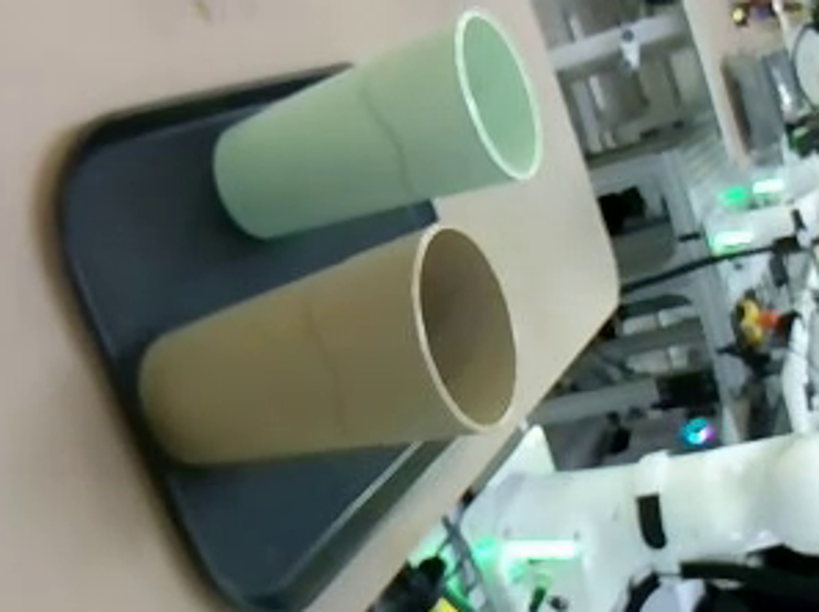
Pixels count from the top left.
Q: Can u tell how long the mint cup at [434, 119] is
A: 16.5 cm.
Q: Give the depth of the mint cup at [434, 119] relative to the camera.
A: 42.3 cm.
